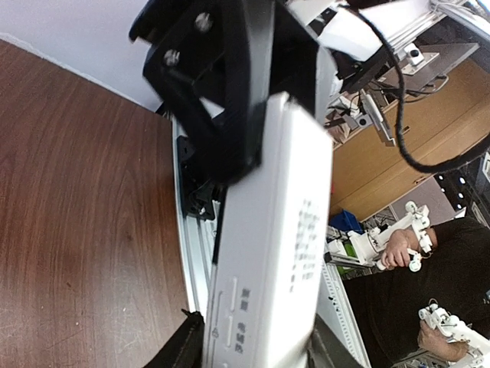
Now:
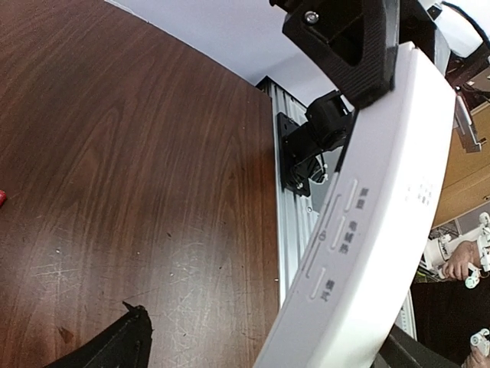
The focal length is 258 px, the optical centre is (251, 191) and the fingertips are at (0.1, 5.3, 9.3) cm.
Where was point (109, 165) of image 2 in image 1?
[5, 222]
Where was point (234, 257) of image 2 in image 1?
[137, 296]
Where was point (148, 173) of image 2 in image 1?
[42, 225]
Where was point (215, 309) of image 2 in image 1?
[126, 349]
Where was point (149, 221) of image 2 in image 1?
[48, 274]
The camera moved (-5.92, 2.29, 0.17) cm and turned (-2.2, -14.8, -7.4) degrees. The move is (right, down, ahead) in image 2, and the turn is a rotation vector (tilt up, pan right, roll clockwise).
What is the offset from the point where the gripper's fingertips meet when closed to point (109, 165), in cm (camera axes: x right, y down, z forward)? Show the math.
Match in image 1: (5, 222)
Lens distortion: too large to triangulate
Estimated depth ~ 25.7 cm
Right of the camera ~ -15.8 cm
Down from the camera ~ -2.8 cm
Offset = (right, down, depth) - fingertips = (-15.8, -2.8, 25.7) - (0.1, 5.3, 9.3) = (-15.9, -8.1, 16.4) cm
Between the fingers? no
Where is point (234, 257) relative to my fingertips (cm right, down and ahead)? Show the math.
Match in image 1: (137, 296)
Lens distortion: too large to triangulate
Estimated depth ~ 31.6 cm
Right of the camera ~ -2.2 cm
Down from the camera ~ 8.2 cm
Offset = (right, down, depth) - fingertips = (-2.2, 8.2, 31.6) - (0.1, 5.3, 9.3) = (-2.3, 2.9, 22.3) cm
Between the fingers? no
